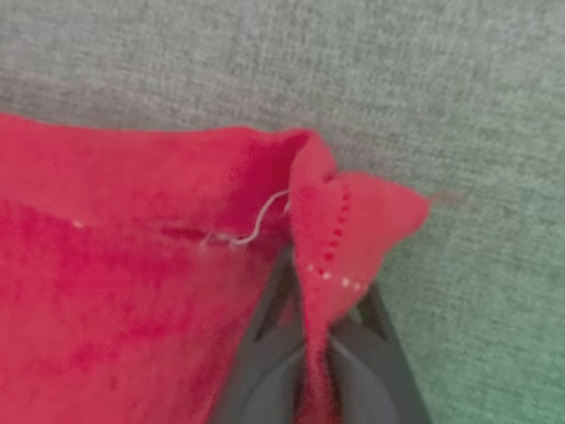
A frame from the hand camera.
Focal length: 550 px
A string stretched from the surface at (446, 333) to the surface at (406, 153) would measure 32 millimetres.
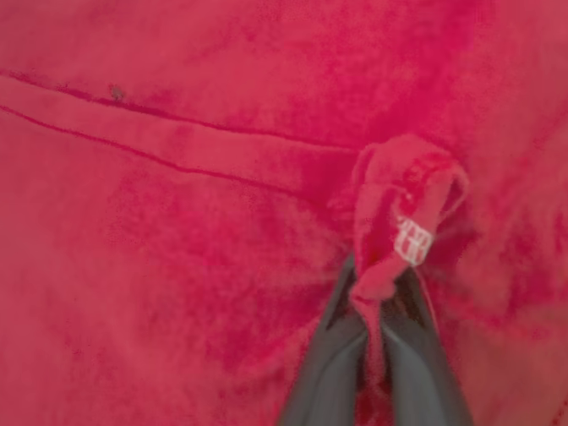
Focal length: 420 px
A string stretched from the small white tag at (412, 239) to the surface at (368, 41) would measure 54 millimetres.
